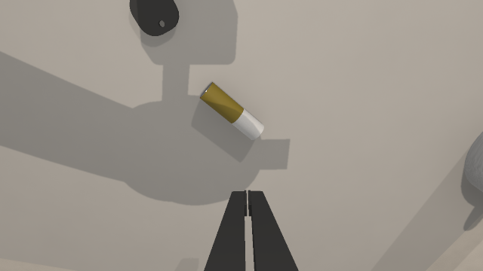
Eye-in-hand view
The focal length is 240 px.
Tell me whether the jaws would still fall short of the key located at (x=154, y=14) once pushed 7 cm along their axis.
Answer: no
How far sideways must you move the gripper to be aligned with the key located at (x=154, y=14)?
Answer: Probably 5.7 cm left.
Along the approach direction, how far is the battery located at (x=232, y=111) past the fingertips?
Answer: 4.1 cm more.
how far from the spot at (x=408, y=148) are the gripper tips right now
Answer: Around 15.0 cm to the spot at (x=408, y=148).
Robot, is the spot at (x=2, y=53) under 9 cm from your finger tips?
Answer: no
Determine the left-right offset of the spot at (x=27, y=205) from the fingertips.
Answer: That's 19.6 cm left.
